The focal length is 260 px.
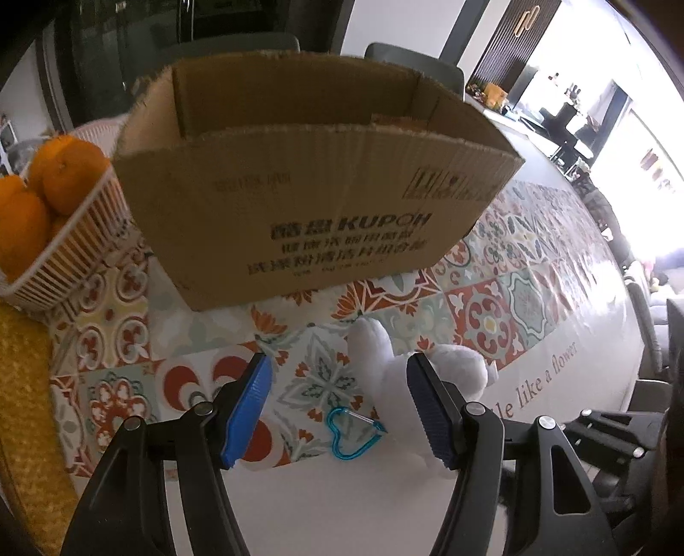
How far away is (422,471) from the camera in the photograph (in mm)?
175

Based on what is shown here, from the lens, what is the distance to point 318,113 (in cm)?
20.4

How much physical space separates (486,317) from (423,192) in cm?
18.4

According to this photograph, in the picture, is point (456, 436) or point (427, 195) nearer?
point (456, 436)

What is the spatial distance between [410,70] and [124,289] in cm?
33.9

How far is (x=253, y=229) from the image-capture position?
0.12m

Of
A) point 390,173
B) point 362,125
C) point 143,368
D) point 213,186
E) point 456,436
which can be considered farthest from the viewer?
point 362,125

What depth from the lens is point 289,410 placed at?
180 millimetres

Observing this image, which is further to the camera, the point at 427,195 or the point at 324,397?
the point at 324,397

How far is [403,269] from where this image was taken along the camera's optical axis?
237 mm

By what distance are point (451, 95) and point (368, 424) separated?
0.942 feet

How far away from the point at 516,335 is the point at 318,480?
10.21 inches

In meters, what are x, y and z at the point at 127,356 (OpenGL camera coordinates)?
(-0.177, -0.055, -0.163)

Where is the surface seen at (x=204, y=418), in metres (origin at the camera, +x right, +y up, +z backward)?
(-0.043, -0.041, -0.069)

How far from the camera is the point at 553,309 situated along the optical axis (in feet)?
0.96

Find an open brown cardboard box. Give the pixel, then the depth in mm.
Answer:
(316, 188), 113 mm

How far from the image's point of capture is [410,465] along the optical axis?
0.18 m

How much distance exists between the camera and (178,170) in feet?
0.25

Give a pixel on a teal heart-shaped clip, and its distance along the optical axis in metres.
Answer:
[352, 436], 0.180 metres
